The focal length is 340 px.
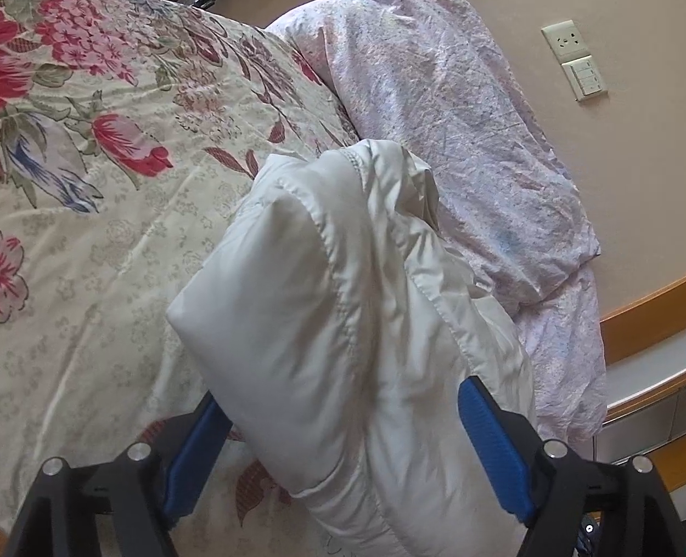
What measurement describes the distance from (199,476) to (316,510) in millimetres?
58

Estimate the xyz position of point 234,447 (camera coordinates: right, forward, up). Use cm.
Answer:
(-4.5, 11.9, -6.8)

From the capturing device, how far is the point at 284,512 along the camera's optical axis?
12.3 centimetres

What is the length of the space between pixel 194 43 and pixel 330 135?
208 millimetres

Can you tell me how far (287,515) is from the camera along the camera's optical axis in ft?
0.405

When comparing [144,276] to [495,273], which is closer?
[144,276]

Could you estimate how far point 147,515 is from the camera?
0.048m

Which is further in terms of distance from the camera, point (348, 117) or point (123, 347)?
point (348, 117)

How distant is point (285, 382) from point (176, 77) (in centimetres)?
19.7

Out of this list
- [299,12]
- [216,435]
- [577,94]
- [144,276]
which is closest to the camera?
[216,435]

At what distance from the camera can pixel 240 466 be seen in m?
0.117

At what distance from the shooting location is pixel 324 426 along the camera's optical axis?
0.329ft

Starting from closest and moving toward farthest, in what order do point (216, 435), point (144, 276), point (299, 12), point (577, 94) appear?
point (216, 435) → point (144, 276) → point (299, 12) → point (577, 94)

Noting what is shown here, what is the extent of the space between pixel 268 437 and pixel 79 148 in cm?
13.6

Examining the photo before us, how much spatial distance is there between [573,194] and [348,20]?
505 mm

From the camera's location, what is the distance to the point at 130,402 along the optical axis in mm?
91

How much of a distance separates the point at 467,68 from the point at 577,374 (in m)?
0.647

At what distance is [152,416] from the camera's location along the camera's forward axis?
9.6 centimetres

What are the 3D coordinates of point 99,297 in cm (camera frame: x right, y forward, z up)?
(-8.5, 9.5, -0.5)

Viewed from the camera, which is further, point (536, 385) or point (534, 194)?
point (536, 385)

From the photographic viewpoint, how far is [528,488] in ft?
0.203

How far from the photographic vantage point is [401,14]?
1.407ft

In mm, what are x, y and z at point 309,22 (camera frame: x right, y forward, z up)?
(-52, 396, 386)
